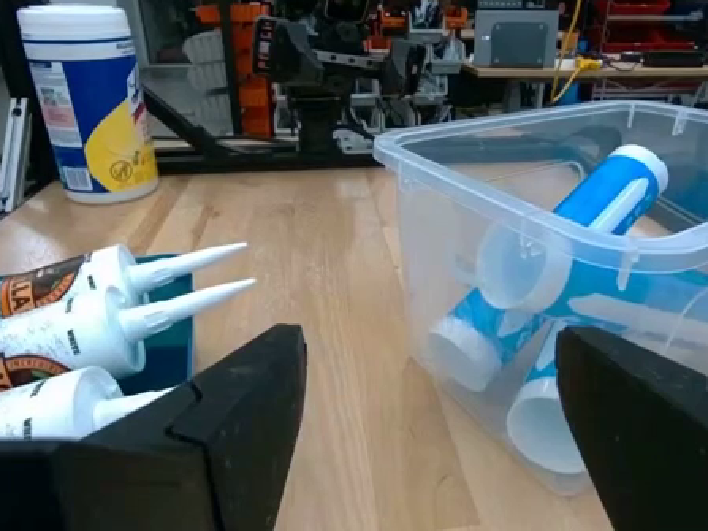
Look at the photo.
Prompt: For this image, determine the depth of the blue-and-white tube near 490,325.
Response: 10.4 inches

Prompt: Operator check: the blue-and-white tube near 490,325 left or right of TCP?
Response: right

